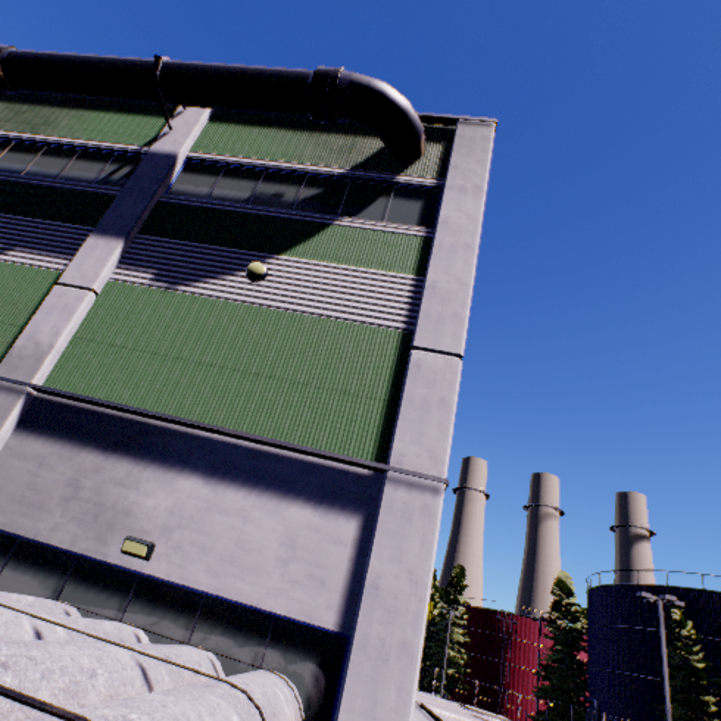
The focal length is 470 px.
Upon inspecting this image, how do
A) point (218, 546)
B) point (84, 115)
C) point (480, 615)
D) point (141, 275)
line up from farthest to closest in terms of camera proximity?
point (480, 615) → point (84, 115) → point (141, 275) → point (218, 546)

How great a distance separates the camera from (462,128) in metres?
12.8

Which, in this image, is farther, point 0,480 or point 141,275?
point 141,275

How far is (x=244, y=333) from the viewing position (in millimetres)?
9614

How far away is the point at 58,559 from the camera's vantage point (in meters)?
7.33

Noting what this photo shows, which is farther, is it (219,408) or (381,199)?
(381,199)

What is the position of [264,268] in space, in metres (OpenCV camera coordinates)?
(-2.14, -2.01, 10.22)

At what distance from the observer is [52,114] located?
13.9m

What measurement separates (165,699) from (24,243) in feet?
39.8

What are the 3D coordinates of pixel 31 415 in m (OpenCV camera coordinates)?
(-6.39, 1.07, 8.56)

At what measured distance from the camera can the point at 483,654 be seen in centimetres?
6514

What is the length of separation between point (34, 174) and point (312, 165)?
7.89m

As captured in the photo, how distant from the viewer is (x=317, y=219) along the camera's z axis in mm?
11375

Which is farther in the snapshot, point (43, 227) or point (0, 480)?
point (43, 227)

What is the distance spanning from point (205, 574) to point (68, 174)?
11641 mm

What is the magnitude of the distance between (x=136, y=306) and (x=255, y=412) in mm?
3894

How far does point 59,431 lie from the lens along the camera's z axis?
839 cm

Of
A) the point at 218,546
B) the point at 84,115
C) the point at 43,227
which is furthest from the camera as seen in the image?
the point at 84,115

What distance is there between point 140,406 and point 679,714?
3801cm

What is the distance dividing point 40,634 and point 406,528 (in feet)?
16.3

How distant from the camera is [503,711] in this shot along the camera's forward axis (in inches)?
2379

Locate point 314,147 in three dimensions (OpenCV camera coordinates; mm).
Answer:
(-1300, -5752, 12844)

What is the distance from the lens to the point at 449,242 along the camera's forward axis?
10.7 metres
